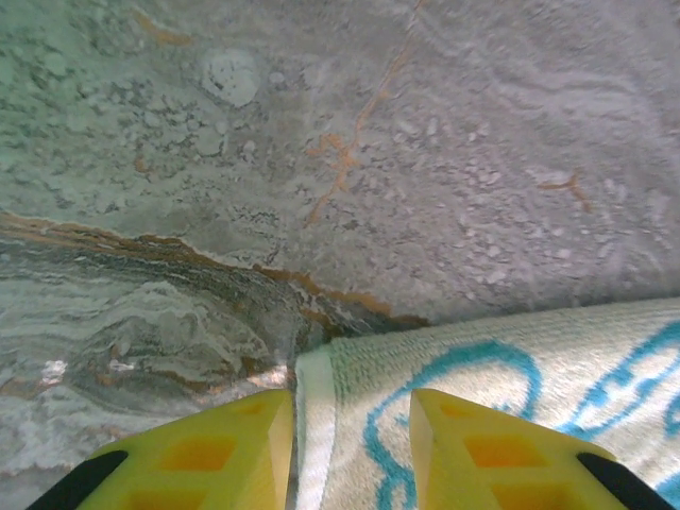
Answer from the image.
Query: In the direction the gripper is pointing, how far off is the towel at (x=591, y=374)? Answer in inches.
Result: 1.1 inches along the approach axis.
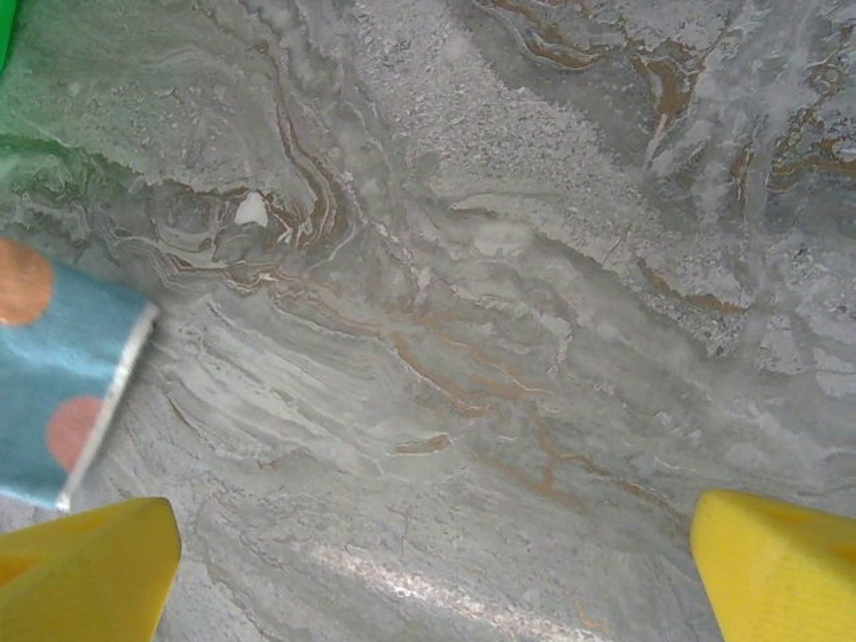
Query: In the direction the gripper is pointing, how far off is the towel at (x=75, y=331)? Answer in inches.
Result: 6.5 inches along the approach axis.
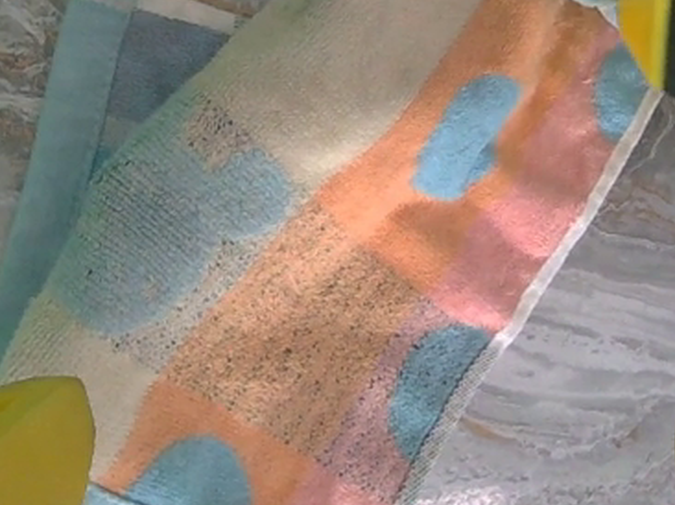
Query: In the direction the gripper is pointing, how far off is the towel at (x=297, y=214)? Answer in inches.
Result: 4.0 inches along the approach axis.
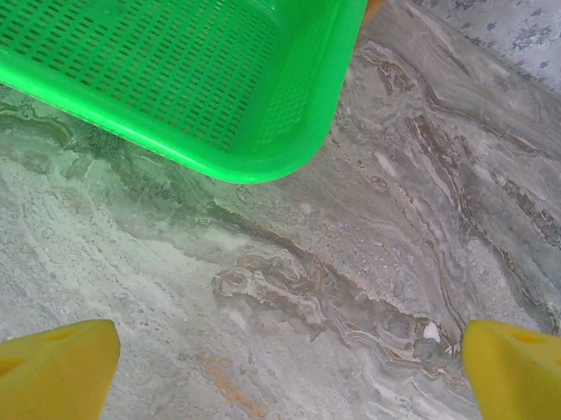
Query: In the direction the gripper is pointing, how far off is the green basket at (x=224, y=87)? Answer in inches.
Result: 10.2 inches along the approach axis.
